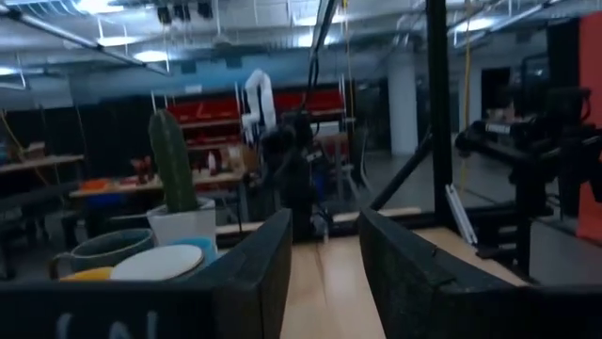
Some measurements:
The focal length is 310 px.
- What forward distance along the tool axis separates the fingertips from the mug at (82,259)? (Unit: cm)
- 22.3 cm
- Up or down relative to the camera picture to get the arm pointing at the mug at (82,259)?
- down
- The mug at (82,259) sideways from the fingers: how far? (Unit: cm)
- 29.0 cm to the left
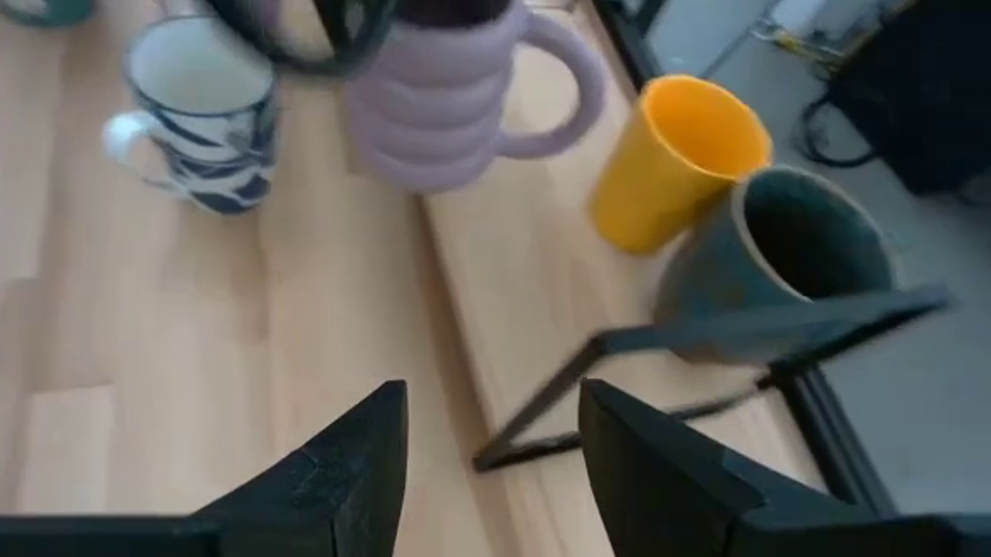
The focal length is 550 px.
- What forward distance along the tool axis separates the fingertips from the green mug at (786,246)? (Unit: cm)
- 23.9 cm
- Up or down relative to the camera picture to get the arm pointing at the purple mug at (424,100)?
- up
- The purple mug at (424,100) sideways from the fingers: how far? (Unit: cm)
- 2.2 cm to the left
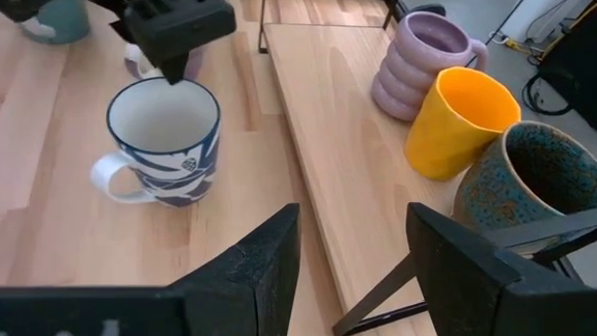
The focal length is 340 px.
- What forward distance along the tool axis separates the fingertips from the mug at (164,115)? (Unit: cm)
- 19.8 cm
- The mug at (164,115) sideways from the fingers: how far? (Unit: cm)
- 15.6 cm to the left
